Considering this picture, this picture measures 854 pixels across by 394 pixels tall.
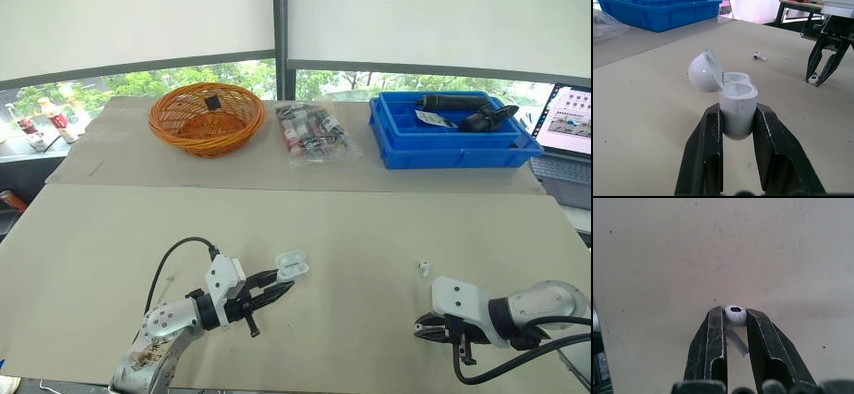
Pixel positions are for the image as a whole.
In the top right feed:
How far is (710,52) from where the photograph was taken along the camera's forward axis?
8.3 cm

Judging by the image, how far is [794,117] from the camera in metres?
0.191

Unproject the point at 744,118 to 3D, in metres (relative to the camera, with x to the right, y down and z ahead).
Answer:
(0.010, 0.010, 0.080)

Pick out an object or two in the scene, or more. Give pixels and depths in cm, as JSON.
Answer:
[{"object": "lid", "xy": [705, 71], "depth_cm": 7.2}]

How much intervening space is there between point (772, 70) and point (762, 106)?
8.63 inches

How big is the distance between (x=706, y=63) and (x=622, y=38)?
14.76 inches

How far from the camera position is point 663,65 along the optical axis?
10.47 inches

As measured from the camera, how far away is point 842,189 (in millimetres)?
127

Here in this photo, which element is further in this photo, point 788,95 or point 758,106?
point 788,95

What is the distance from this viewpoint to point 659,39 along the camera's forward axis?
372 mm

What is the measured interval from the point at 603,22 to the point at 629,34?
2.08 inches

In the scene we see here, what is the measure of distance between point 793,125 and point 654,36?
0.366m

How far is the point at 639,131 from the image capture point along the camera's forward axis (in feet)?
0.502

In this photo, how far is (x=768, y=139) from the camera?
65mm

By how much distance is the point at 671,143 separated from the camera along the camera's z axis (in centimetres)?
14.6

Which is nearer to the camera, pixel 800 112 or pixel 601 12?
pixel 800 112

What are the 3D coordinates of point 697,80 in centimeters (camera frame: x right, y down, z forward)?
(-1.2, -0.8, 7.4)

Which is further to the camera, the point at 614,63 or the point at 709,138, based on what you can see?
the point at 614,63
